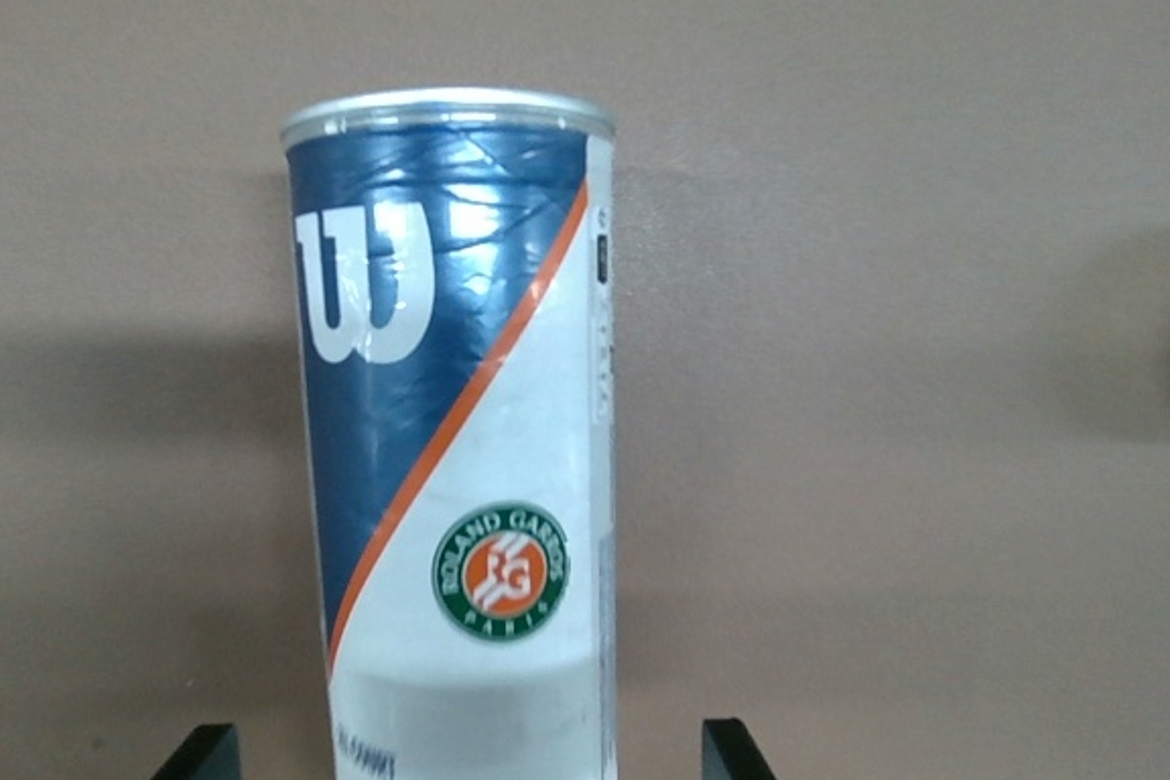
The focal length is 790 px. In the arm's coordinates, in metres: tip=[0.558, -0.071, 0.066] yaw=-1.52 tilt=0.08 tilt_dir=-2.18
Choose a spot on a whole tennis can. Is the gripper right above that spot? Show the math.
Whole tennis can: pixel (453, 206)
Where the gripper would land: (472, 733)
Error right in the picture ≈ -0.001 m
Error up in the picture ≈ 0.107 m
Picture right, in the arm's axes = (cos(yaw), sin(yaw)) = (cos(-1.52), sin(-1.52)) = (0.051, -0.999)
Picture up, in the arm's axes = (-sin(yaw), cos(yaw)) = (0.999, 0.051)
Move = error right × picture right + error up × picture up = -0.001 × (0.051, -0.999) + 0.107 × (0.999, 0.051) = (0.107, 0.006) m
Target = tip + move = (0.558, -0.071) + (0.107, 0.006) = (0.665, -0.065) m
Length of the move = √(0.107² + 0.006²) = 0.107 m
Lined up (within 0.02 m)? 0.107 ≥ 0.02, so no
